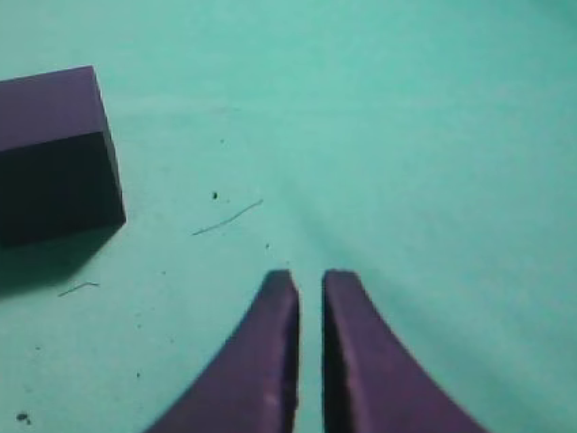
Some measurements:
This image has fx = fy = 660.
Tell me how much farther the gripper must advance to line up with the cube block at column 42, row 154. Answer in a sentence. Along the tool axis, the cube block at column 42, row 154 sits beyond the tool tip by 152 mm.
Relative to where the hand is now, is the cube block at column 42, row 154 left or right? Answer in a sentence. With respect to the fingers, the cube block at column 42, row 154 is located on the left.
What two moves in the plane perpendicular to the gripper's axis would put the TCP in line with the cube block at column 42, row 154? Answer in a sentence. Aligning the claw with the cube block at column 42, row 154 in the gripper's frame takes 106 mm to the left and 53 mm down.
